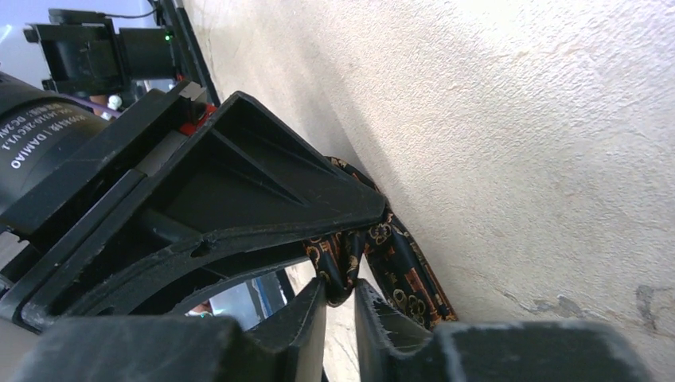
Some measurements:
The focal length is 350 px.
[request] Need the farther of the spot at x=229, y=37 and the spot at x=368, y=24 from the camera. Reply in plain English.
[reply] That's the spot at x=229, y=37.
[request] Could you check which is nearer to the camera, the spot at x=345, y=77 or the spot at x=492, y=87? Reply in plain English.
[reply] Looks like the spot at x=492, y=87.
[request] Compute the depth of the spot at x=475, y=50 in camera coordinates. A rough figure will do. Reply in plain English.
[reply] Estimated at 107mm.
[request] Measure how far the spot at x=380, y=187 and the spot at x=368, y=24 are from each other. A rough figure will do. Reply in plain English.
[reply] Best guess: 72mm.
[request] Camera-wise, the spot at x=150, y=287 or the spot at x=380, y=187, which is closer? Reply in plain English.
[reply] The spot at x=150, y=287, by the look of it.
